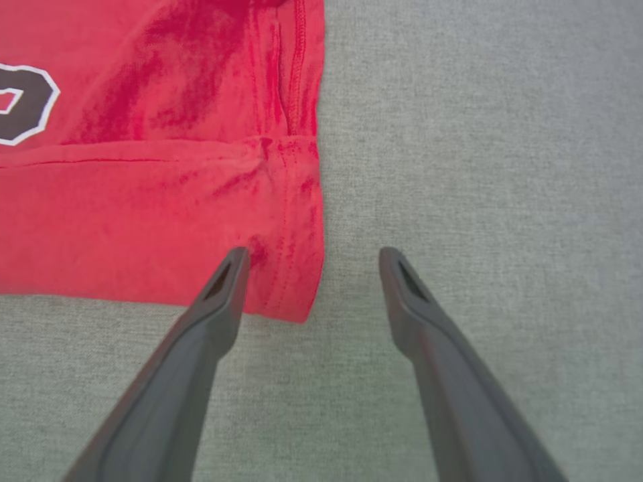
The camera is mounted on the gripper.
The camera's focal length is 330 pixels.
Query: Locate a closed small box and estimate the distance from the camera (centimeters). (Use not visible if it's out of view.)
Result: not visible
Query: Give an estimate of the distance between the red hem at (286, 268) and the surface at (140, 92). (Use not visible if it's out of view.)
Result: Approximately 10.7 cm
